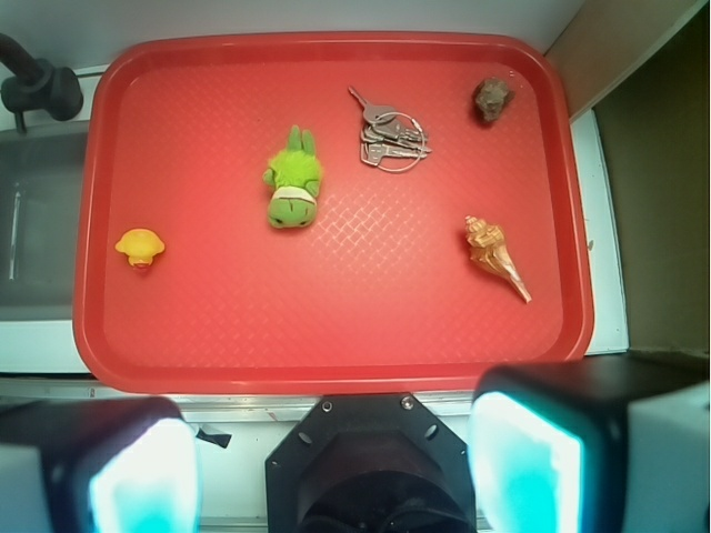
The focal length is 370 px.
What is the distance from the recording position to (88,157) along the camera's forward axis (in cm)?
30.0

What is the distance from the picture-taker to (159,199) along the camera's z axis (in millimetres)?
308

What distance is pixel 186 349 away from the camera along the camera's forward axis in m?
0.293

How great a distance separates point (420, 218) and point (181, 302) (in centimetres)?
20.9

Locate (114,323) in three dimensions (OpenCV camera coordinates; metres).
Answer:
(-0.184, 0.043, 0.295)

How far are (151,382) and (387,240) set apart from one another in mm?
219

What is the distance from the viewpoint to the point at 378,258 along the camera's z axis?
0.302 meters

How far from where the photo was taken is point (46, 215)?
0.313 m

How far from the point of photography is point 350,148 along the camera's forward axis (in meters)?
0.315

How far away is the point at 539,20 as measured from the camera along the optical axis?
0.979 feet

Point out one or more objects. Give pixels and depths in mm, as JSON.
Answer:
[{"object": "rock", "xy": [492, 99], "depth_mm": 296}]

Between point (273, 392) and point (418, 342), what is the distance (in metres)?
0.120

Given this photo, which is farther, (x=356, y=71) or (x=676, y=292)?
(x=356, y=71)

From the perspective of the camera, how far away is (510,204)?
1.015 ft

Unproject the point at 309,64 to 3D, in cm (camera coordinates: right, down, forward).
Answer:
(-2.6, -18.9, 32.7)

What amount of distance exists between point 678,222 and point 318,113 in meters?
0.300
